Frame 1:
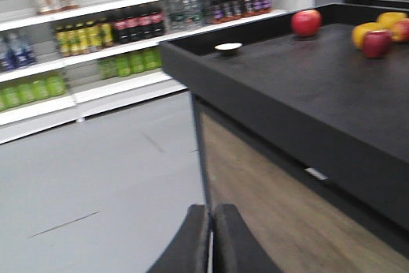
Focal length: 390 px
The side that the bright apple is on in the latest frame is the right.
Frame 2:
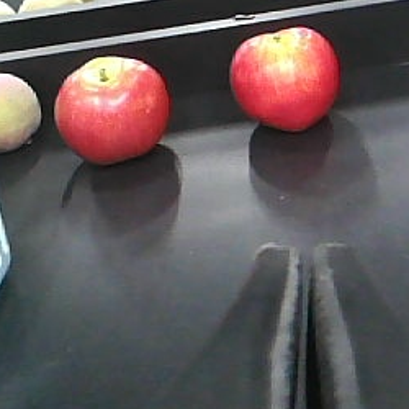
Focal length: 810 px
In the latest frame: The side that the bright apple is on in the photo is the left.
